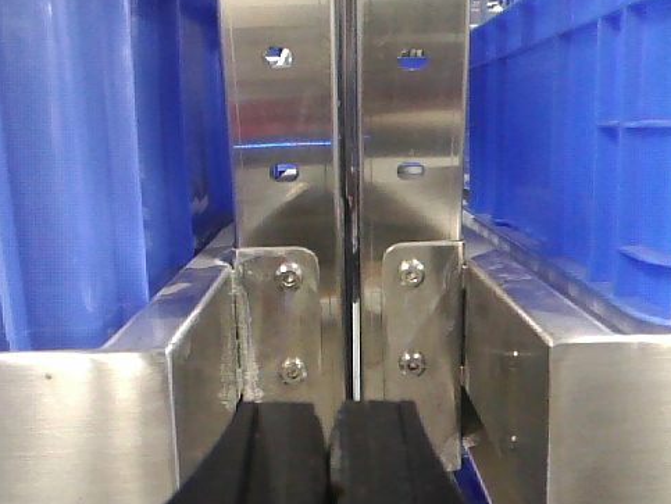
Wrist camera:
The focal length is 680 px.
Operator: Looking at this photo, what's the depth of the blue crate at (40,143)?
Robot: Roughly 23.9 cm.
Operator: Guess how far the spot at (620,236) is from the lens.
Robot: Roughly 29.9 cm.
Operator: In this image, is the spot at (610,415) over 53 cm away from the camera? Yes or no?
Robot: No.
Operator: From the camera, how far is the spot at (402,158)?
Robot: Roughly 31.6 cm.
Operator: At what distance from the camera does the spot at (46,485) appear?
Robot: Roughly 20.1 cm.
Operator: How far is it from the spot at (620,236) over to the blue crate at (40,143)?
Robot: Roughly 23.5 cm.
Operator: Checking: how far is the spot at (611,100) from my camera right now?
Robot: Roughly 30.7 cm.
